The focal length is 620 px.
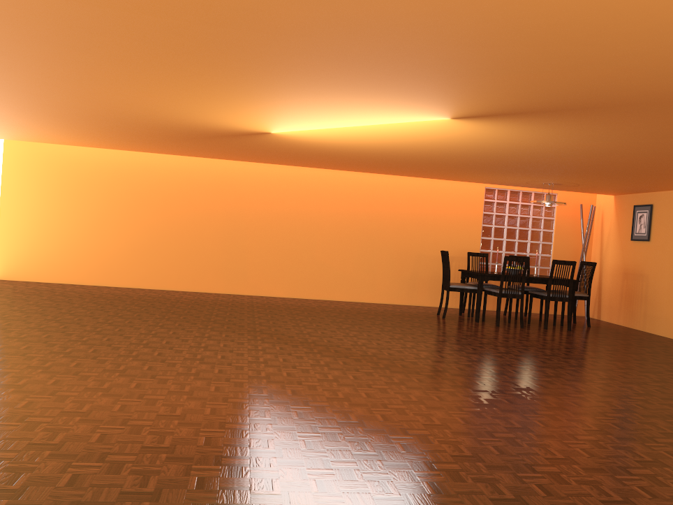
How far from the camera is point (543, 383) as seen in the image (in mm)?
4172

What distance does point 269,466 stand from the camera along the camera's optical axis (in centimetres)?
233

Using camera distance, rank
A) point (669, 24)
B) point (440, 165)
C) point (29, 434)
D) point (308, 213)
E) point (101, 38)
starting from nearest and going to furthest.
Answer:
point (669, 24) < point (29, 434) < point (101, 38) < point (440, 165) < point (308, 213)

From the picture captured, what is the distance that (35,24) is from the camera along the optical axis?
8.92 ft

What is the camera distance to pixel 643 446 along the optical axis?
295 centimetres

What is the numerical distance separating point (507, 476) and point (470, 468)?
0.14 m

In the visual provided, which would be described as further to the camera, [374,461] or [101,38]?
[101,38]

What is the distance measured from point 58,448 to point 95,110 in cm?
322

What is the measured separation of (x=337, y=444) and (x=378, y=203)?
600 cm

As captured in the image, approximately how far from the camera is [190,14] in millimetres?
2441

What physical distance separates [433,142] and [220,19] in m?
2.93

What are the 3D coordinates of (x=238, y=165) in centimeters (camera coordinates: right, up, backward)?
(-129, 115, -813)

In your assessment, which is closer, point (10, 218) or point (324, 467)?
point (324, 467)

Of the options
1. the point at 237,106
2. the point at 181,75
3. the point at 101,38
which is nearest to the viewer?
the point at 101,38

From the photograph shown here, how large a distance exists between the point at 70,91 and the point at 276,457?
9.81 feet

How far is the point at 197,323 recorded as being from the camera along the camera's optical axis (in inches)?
220

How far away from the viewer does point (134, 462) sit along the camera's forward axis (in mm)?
2271

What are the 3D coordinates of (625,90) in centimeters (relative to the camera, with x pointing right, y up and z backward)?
(143, 80, -308)

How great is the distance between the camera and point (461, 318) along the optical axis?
294 inches

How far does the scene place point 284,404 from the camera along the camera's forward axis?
3178 millimetres

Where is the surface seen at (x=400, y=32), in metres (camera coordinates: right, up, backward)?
(0.26, 0.88, -2.47)

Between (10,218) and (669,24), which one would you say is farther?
(10,218)

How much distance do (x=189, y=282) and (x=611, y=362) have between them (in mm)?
5142
